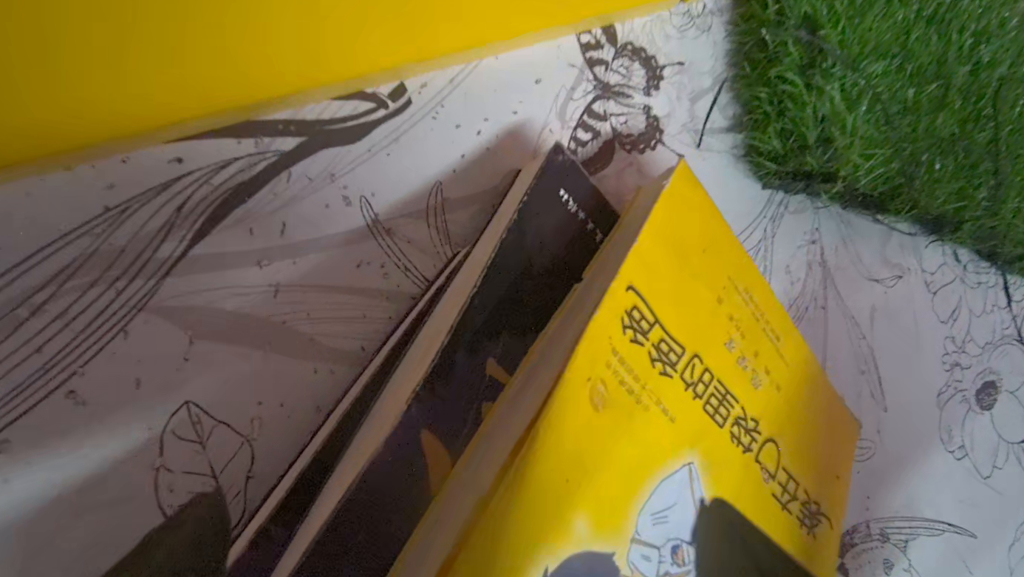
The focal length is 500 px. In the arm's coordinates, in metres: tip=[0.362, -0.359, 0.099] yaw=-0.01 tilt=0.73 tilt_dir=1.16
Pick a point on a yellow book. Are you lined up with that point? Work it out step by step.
Yellow book: at (671, 399)
Going straight down, the gripper lands at: (404, 480)
Offset right in the image ≈ 0.088 m
Offset up in the image ≈ 0.016 m
Image right, in the arm's axes = (cos(yaw), sin(yaw)) = (cos(-0.01), sin(-0.01)) = (1.000, -0.010)
Image up, in the arm's axes = (-sin(yaw), cos(yaw)) = (0.010, 1.000)
Move = offset right × image right + offset up × image up = 0.088 × (1.000, -0.010) + 0.016 × (0.010, 1.000) = (0.088, 0.015) m
New position = tip + move = (0.362, -0.359) + (0.088, 0.015) = (0.450, -0.344) m
Distance to move = √(0.088² + 0.015²) = 0.089 m
Lined up (within 0.02 m)? 0.089 ≥ 0.02, so no
